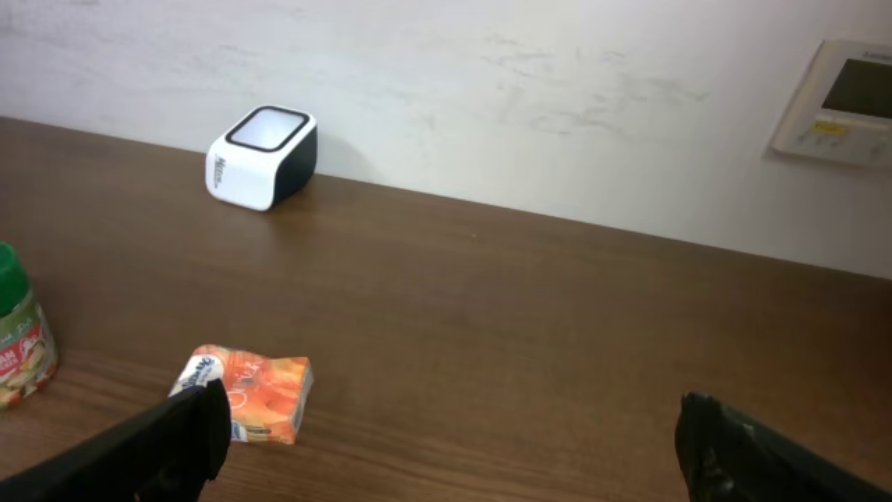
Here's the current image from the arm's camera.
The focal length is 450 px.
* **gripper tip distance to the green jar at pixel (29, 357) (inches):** 11.9
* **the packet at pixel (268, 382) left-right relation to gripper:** left
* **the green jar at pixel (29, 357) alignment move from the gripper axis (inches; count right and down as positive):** -9.7, 3.9
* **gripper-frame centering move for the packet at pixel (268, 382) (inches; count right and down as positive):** -4.2, 4.6
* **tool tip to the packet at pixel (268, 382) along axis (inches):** 5.7
